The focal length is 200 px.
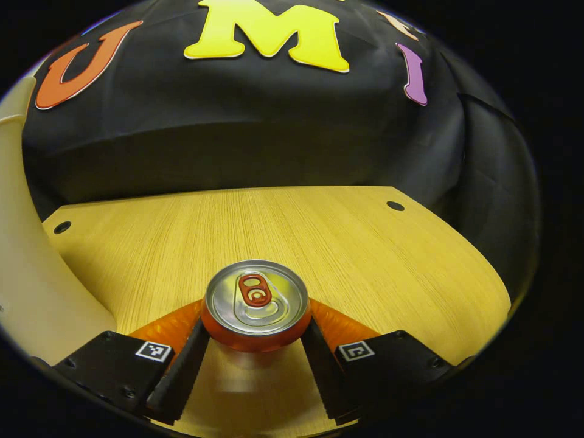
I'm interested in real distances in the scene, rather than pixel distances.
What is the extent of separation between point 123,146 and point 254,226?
0.306m

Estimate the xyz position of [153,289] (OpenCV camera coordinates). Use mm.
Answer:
(-155, 94, 167)

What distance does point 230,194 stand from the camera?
1.266ft

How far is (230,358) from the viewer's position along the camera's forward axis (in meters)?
0.120

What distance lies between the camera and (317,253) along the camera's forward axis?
10.34 inches

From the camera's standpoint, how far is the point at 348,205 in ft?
1.336

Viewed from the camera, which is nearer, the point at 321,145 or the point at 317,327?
the point at 317,327

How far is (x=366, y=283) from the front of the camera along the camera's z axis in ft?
0.725

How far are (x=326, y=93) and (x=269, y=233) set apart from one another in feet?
1.110

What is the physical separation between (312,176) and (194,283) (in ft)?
1.220

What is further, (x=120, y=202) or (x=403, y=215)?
(x=403, y=215)

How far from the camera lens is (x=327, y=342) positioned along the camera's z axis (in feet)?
0.277

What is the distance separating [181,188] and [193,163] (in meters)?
0.070

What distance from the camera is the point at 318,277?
22.4 centimetres

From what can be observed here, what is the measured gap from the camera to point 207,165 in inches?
13.59

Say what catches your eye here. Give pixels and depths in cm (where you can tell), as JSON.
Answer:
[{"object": "wooden desktop", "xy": [347, 243], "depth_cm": 28.9}, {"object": "garbage bin", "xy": [9, 255]}]

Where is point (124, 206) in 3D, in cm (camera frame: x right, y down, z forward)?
(-34.9, -3.3, 29.7)
